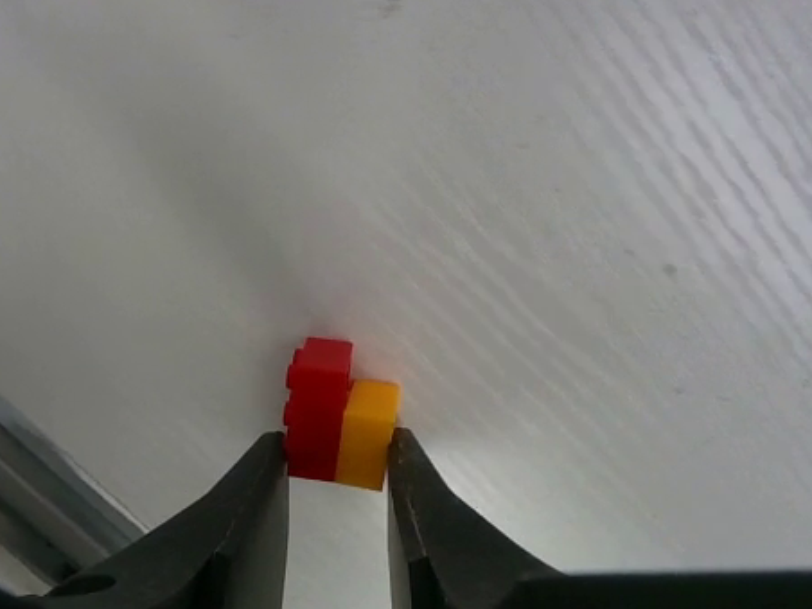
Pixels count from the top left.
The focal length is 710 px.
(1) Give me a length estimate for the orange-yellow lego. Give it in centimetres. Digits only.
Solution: 2.2
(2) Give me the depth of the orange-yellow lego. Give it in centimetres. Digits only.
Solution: 13.9
